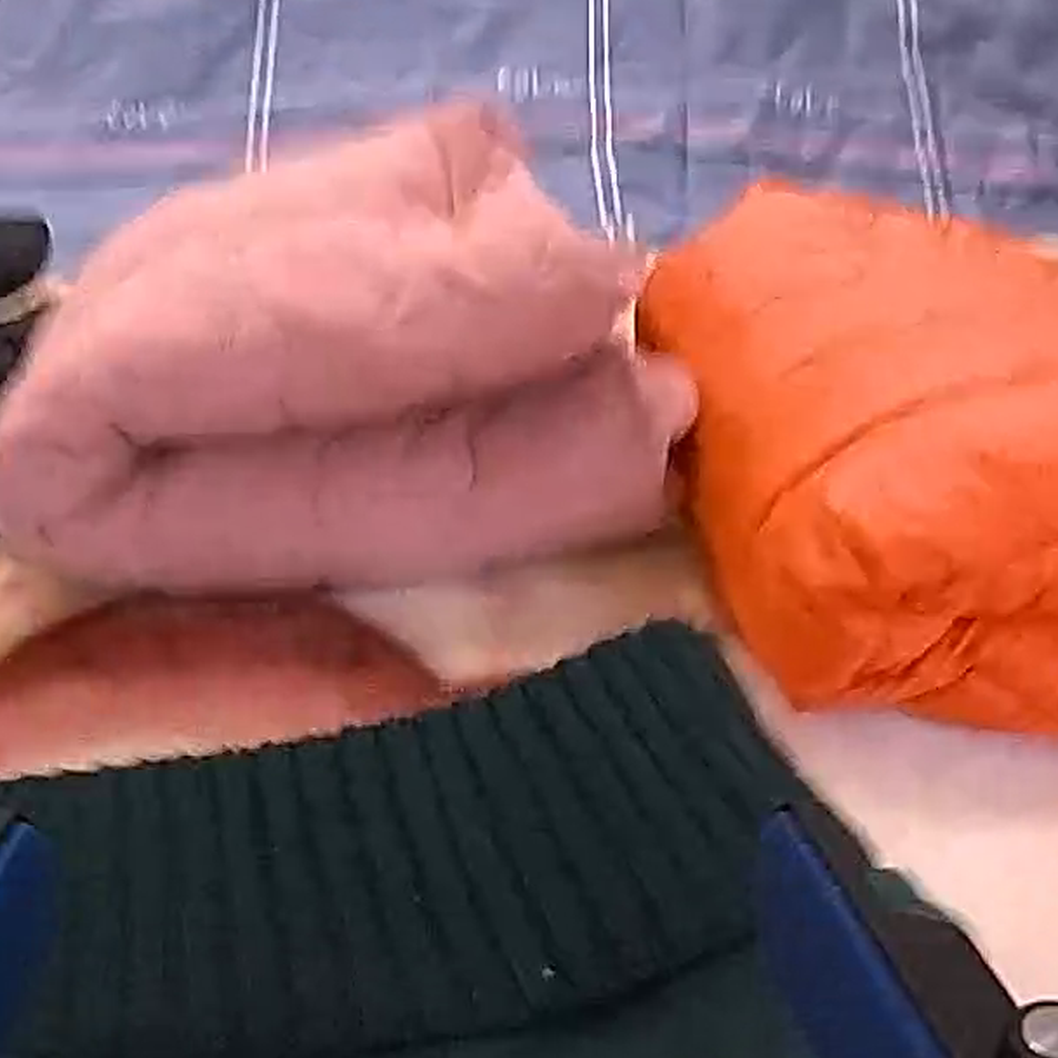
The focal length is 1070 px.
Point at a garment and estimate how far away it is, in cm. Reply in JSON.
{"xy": [360, 360], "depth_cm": 30.3}
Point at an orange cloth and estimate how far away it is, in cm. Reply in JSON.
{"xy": [1017, 485], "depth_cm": 23.6}
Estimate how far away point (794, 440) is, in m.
0.288
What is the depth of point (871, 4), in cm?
84.5
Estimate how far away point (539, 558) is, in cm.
33.8
